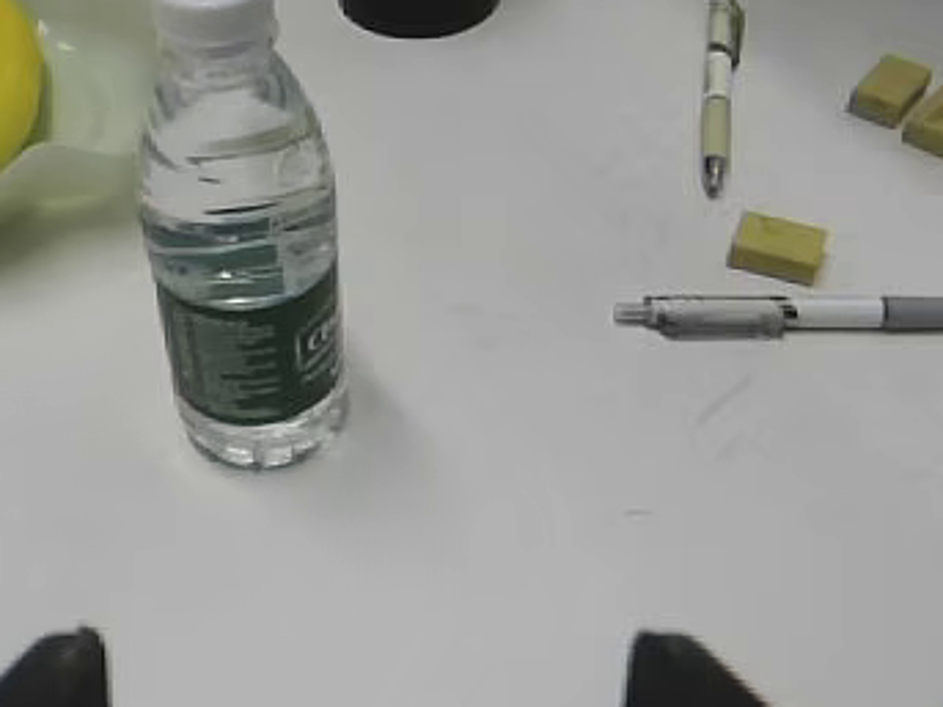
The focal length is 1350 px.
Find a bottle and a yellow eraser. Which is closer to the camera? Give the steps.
Bottle: pixel (240, 182), depth ~ 37.1 cm
Yellow eraser: pixel (773, 248), depth ~ 49.8 cm
Comparison: 37.1 < 49.8
Closer: bottle
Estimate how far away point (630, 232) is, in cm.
52.4
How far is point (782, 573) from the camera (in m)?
0.417
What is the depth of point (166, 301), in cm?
40.8
